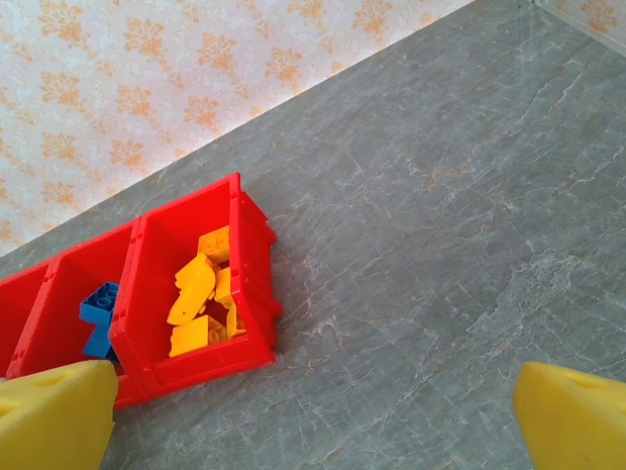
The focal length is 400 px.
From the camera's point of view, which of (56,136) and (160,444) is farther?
(56,136)

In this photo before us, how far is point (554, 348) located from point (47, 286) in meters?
0.468

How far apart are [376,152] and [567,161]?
0.184m

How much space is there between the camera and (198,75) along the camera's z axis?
562 mm

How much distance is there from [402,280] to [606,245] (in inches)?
5.93

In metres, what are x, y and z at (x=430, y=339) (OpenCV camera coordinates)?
(0.089, 0.079, 0.299)

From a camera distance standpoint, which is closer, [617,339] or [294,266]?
[617,339]

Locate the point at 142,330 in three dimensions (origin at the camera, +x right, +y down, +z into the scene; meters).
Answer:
(-0.148, 0.083, 0.343)

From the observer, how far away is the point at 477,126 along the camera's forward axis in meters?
0.398

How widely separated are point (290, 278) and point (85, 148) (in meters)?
0.432

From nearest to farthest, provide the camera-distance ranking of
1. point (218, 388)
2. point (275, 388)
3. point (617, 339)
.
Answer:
point (617, 339) → point (275, 388) → point (218, 388)

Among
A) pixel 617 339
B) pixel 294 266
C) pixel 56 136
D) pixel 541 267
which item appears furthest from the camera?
pixel 56 136

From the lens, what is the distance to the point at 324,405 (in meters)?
0.304

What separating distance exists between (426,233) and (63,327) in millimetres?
378

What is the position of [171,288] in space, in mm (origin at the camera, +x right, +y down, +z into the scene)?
(-143, 54, 397)

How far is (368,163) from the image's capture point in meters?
0.436

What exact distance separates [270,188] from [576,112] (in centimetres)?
32.5

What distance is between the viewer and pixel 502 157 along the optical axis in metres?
0.365

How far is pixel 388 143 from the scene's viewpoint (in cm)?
44.0

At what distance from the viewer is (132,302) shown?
0.344m

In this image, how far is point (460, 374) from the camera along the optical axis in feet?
0.905

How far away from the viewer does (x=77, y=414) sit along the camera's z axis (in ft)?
0.261

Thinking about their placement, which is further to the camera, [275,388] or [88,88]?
[88,88]
